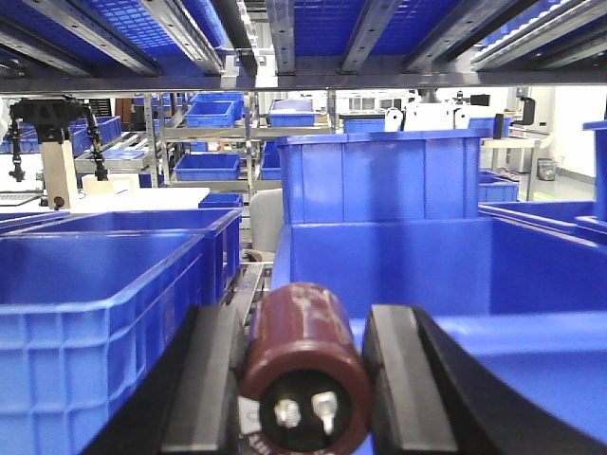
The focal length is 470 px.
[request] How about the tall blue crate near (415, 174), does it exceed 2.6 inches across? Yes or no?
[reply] yes
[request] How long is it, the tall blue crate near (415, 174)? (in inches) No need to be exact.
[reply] 12
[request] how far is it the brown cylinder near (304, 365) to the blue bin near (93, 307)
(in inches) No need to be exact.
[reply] 11
